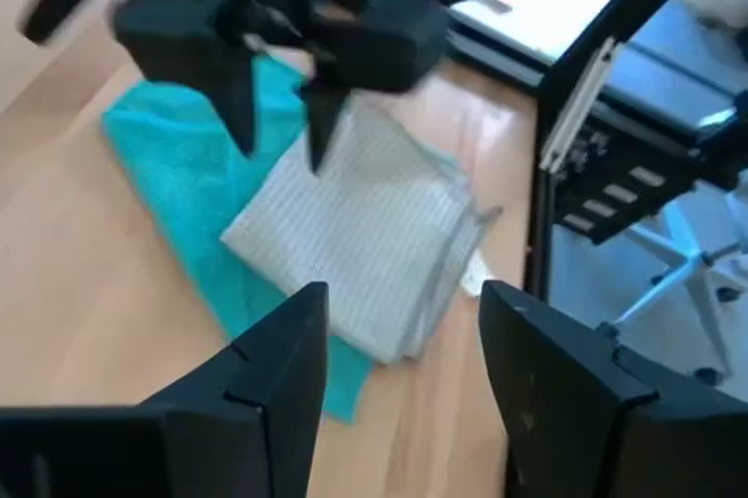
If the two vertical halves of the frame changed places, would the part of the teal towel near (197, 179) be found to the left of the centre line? no
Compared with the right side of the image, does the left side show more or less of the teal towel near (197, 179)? more
